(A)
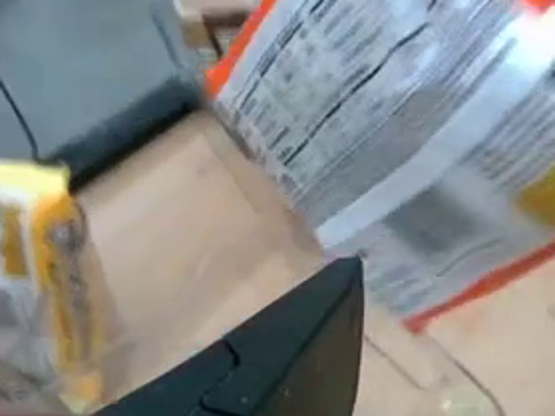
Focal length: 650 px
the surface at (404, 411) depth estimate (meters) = 0.35
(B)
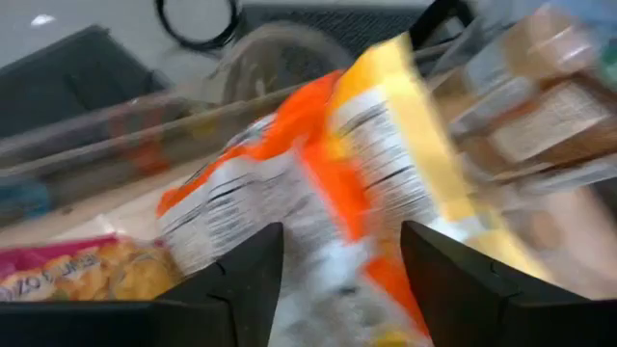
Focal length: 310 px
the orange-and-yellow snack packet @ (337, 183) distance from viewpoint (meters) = 0.11
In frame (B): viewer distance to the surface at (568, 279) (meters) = 0.29
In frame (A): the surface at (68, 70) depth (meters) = 2.26
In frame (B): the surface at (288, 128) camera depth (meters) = 0.11
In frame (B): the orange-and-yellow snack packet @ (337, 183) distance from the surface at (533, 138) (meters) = 0.20
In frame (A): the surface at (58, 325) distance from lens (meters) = 0.36
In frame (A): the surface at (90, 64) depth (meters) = 2.27
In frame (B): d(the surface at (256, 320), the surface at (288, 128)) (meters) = 0.07
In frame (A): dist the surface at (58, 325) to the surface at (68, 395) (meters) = 0.05
